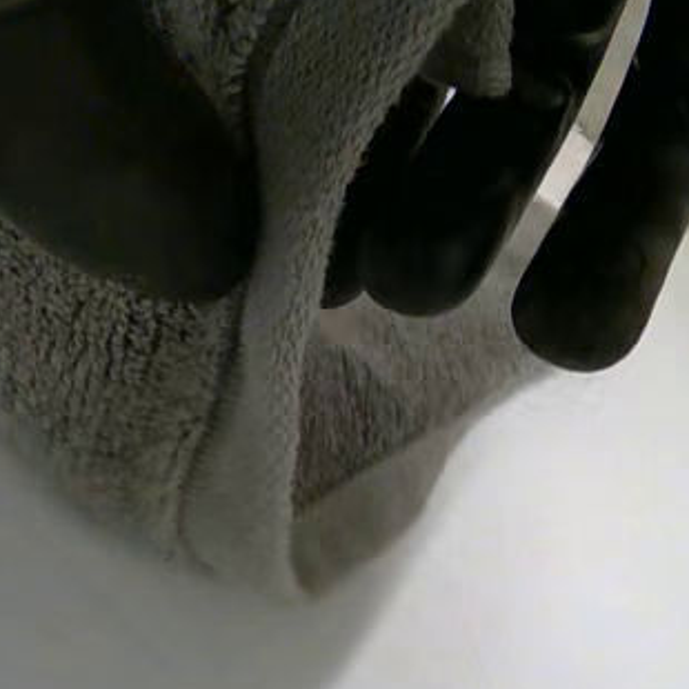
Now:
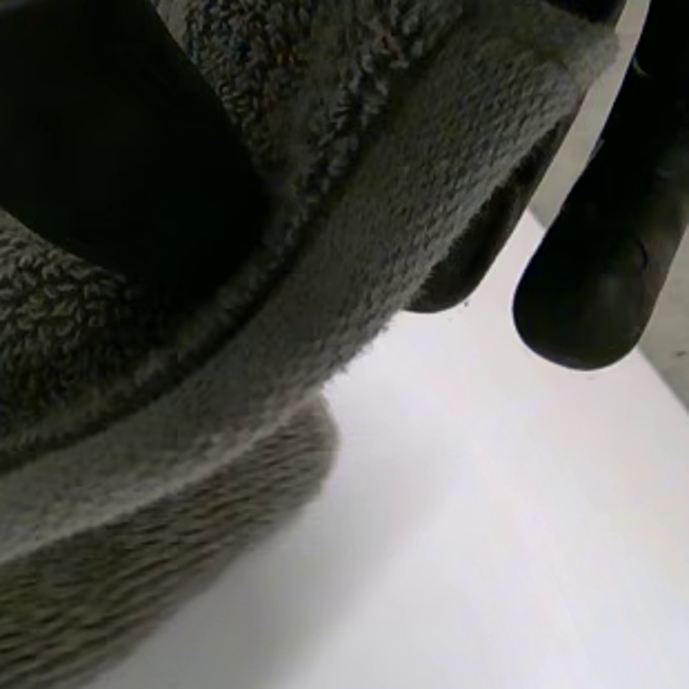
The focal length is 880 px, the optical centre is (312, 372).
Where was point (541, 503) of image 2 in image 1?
out of view
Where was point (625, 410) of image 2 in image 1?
out of view
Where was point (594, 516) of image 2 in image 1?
out of view
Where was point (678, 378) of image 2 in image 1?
out of view
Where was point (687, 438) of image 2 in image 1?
out of view
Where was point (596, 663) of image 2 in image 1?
out of view
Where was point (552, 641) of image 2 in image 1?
out of view
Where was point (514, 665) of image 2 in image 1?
out of view
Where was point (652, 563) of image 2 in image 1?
out of view
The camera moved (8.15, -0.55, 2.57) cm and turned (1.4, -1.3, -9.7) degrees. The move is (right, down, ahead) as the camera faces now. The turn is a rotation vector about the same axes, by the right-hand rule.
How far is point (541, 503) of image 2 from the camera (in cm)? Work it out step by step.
Same point in image 1: out of view, so can't triangulate
Estimated depth ≈ 35.5 cm
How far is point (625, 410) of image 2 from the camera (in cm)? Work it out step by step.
Same point in image 1: out of view, so can't triangulate
Estimated depth ≈ 48.6 cm
